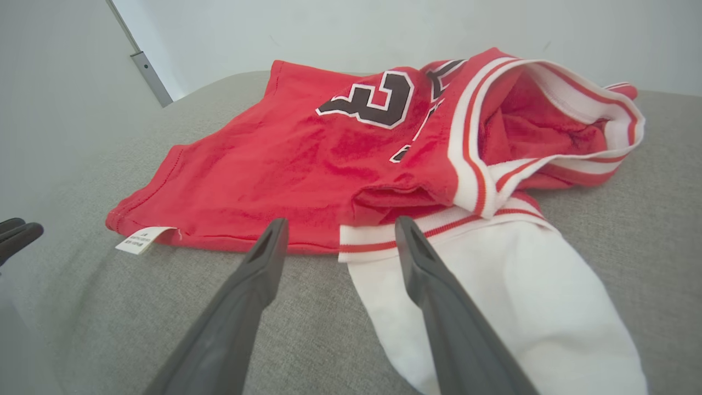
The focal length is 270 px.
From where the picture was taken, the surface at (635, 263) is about 0.122 meters away.
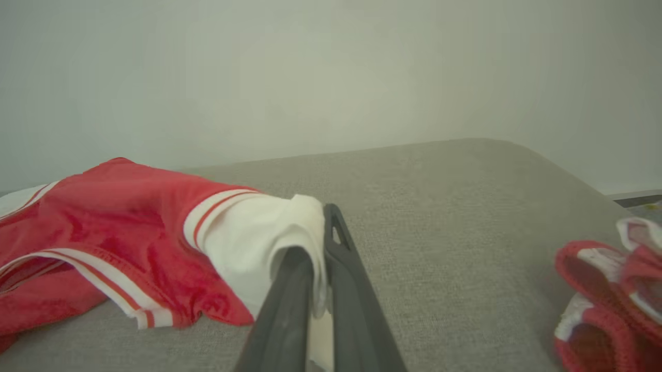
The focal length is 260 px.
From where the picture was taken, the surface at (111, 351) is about 0.148 meters away.
